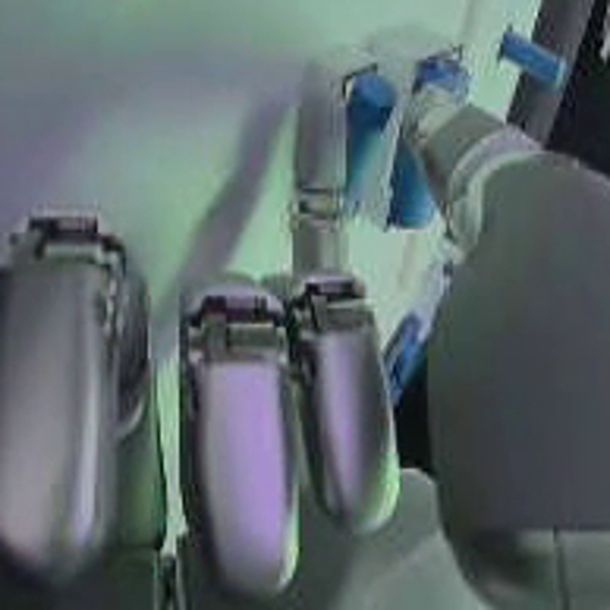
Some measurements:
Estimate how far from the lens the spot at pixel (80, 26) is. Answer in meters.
0.075m
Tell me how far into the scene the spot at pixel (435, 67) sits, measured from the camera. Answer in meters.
0.147m
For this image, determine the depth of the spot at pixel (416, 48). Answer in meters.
0.147m
